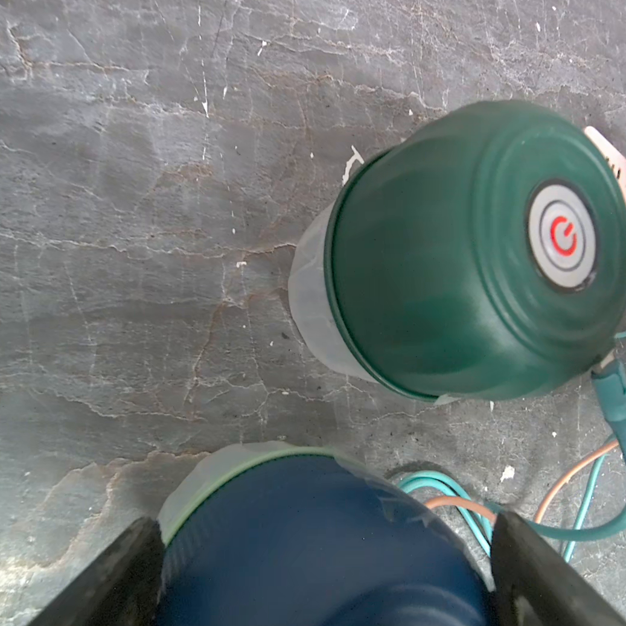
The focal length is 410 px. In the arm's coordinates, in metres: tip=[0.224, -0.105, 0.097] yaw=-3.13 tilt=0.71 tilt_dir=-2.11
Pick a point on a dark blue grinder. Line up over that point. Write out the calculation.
Dark blue grinder: at (312, 602)
Going straight down, the gripper lands at: (324, 543)
Offset right in the image ≈ -0.015 m
Offset up in the image ≈ 0.003 m
Image right, in the arm's axes = (cos(yaw), sin(yaw)) = (cos(-3.13), sin(-3.13)) = (-1.000, -0.012)
Image up, in the arm's axes = (-sin(yaw), cos(yaw)) = (0.012, -1.000)
Move = offset right · image right + offset up · image up = -0.015 · (-1.000, -0.012) + 0.003 · (0.012, -1.000) = (0.015, -0.003) m
Goal = tip + move = (0.224, -0.105) + (0.015, -0.003) = (0.239, -0.108) m
Length of the move = √(0.015² + (-0.003)²) = 0.015 m
Already lined up (within 0.02 m)? 0.015 < 0.02, so yes
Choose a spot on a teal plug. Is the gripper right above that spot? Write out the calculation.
Teal plug: at (616, 401)
Going straight down, the gripper lands at: (324, 543)
Offset right in the image ≈ 0.081 m
Offset up in the image ≈ 0.030 m
Image right, in the arm's axes = (cos(yaw), sin(yaw)) = (cos(-3.13), sin(-3.13)) = (-1.000, -0.012)
Image up, in the arm's axes = (-sin(yaw), cos(yaw)) = (0.012, -1.000)
Move = offset right · image right + offset up · image up = 0.081 · (-1.000, -0.012) + 0.030 · (0.012, -1.000) = (-0.081, -0.031) m
Goal = tip + move = (0.224, -0.105) + (-0.081, -0.031) = (0.143, -0.136) m
Length of the move = √((-0.081)² + (-0.031)²) = 0.087 m
Lined up (within 0.02 m)? 0.087 ≥ 0.02, so no
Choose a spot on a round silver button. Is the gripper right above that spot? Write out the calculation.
Round silver button: at (561, 243)
Going straight down, the gripper lands at: (324, 543)
Offset right in the image ≈ 0.056 m
Offset up in the image ≈ 0.068 m
Image right, in the arm's axes = (cos(yaw), sin(yaw)) = (cos(-3.13), sin(-3.13)) = (-1.000, -0.012)
Image up, in the arm's axes = (-sin(yaw), cos(yaw)) = (0.012, -1.000)
Move = offset right · image right + offset up · image up = 0.056 · (-1.000, -0.012) + 0.068 · (0.012, -1.000) = (-0.055, -0.069) m
Goal = tip + move = (0.224, -0.105) + (-0.055, -0.069) = (0.169, -0.174) m
Length of the move = √((-0.055)² + (-0.069)²) = 0.088 m
Lined up (within 0.02 m)? 0.088 ≥ 0.02, so no
